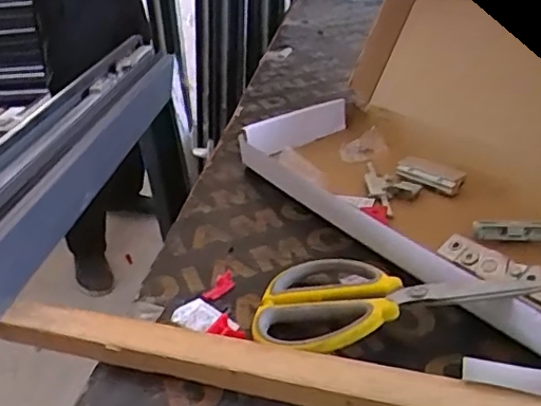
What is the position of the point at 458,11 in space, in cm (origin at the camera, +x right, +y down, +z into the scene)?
(19.4, -19.8, 62.4)

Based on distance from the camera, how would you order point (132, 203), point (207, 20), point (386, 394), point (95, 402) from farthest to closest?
point (132, 203) → point (207, 20) → point (95, 402) → point (386, 394)

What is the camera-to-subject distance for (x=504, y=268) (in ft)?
1.273

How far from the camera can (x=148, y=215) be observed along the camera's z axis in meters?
2.170

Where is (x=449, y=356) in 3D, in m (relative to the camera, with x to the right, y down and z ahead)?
(0.101, 0.087, 0.342)

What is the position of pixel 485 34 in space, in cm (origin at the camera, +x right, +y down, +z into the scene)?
(23.8, -18.6, 66.9)

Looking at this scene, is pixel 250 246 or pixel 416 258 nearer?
pixel 416 258

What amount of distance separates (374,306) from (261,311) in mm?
74

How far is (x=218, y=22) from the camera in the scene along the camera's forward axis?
131.8 cm

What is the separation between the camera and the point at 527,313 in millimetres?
327

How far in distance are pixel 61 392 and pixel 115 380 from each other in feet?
4.031

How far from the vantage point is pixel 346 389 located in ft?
1.002

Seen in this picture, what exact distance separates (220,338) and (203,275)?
9.1 centimetres

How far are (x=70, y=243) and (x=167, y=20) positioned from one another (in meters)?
0.813

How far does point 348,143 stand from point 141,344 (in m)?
0.330

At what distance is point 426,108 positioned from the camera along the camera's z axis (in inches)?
29.89

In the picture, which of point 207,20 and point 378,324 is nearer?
point 378,324

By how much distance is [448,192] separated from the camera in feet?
1.629

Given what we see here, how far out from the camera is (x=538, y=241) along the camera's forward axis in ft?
1.399

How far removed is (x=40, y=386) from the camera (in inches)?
57.31

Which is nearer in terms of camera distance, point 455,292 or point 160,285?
point 455,292

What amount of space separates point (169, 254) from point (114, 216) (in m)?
1.628

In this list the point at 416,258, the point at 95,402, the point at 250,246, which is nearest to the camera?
the point at 95,402
